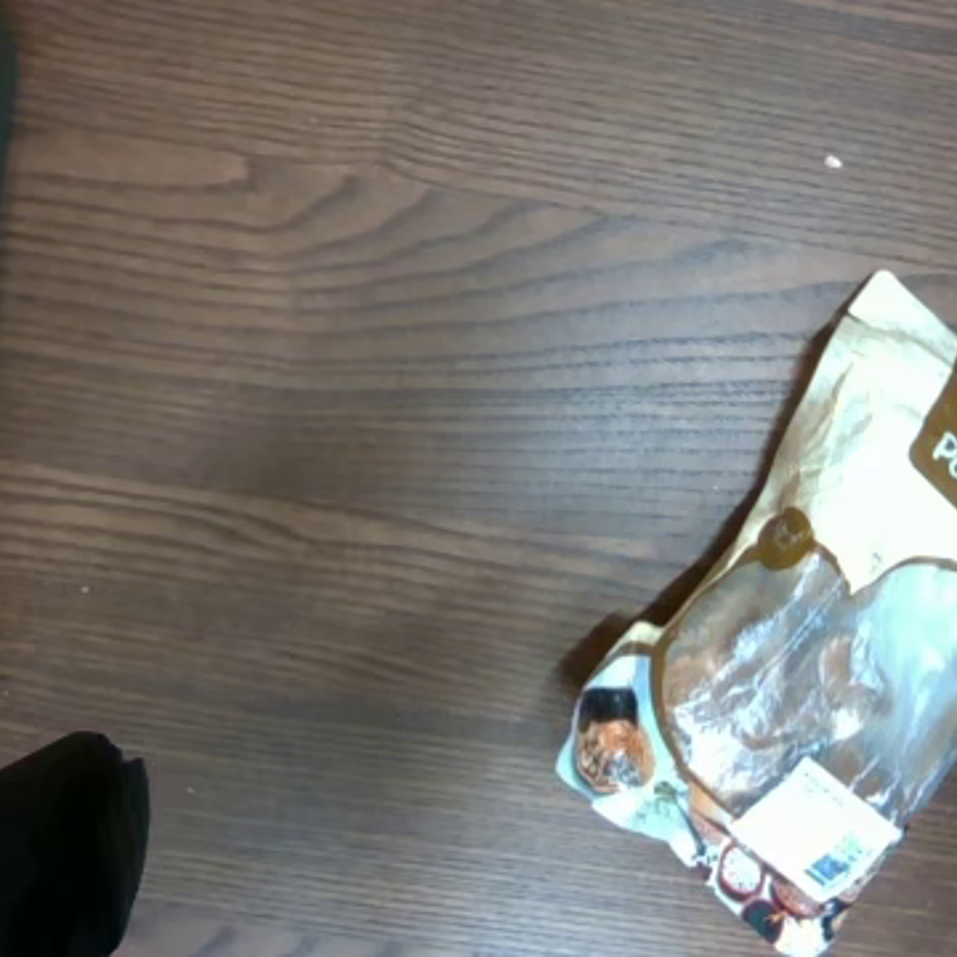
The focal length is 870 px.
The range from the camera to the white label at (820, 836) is 30 cm.
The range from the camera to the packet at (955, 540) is 31 cm.
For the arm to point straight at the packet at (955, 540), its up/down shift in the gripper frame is 8 cm down.
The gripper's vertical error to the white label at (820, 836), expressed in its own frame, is 17 cm down.
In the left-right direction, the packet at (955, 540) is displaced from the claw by 14 cm right.
